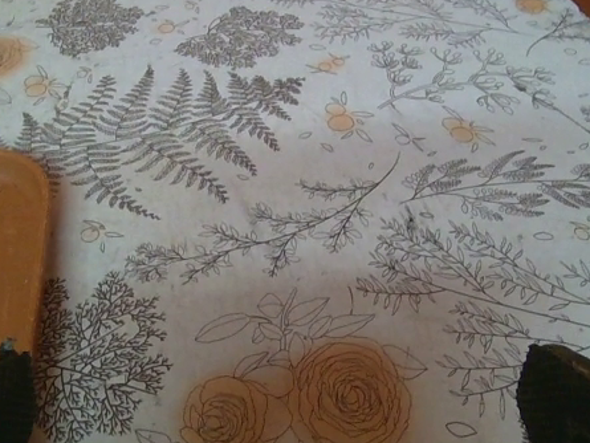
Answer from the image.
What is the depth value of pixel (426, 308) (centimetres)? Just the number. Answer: 19.1
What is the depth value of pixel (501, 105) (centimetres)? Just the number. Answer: 26.0
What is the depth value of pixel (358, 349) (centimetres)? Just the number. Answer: 18.0
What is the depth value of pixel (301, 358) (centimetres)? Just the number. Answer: 17.7
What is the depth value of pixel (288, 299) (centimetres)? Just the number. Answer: 19.0
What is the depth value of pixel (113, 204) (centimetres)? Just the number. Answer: 21.1
